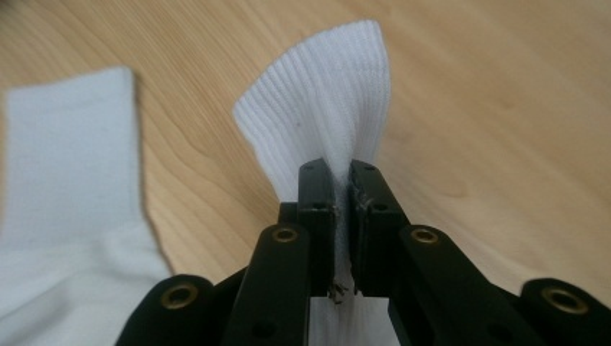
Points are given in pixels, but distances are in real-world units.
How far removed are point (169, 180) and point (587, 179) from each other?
0.228 meters

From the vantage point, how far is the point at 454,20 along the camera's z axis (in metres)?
0.206

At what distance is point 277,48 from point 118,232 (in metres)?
0.140

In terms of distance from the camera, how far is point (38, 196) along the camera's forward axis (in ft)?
0.542

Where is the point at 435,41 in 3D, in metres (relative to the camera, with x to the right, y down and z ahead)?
(0.084, -0.085, 0.201)

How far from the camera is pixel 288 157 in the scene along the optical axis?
0.421 feet

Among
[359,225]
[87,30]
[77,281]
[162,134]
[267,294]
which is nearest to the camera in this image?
[267,294]

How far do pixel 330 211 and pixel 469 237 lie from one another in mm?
115

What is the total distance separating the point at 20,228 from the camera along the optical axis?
0.526ft

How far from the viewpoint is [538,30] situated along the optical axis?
0.666 feet

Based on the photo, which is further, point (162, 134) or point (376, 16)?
point (376, 16)

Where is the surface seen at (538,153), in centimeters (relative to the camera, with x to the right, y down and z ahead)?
(13.1, -1.1, 17.5)

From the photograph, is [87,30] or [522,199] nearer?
[522,199]

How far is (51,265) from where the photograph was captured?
0.502 ft

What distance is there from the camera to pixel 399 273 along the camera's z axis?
0.071 meters

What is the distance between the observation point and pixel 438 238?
0.070 m

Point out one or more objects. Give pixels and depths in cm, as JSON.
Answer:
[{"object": "fabric", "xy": [343, 179], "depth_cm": 9.9}, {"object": "flat sock", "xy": [65, 166], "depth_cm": 17.0}]
